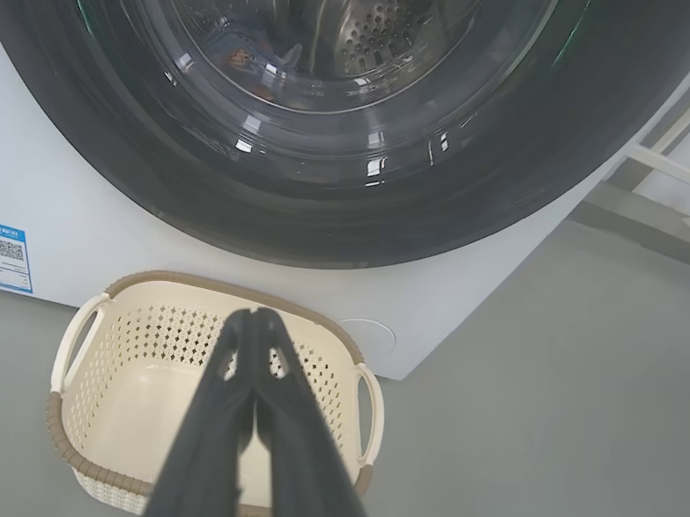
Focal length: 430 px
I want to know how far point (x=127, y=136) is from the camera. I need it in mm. 306 mm
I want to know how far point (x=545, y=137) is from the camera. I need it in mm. 333 mm
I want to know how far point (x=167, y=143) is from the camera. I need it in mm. 321 mm
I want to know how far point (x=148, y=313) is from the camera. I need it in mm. 456 mm
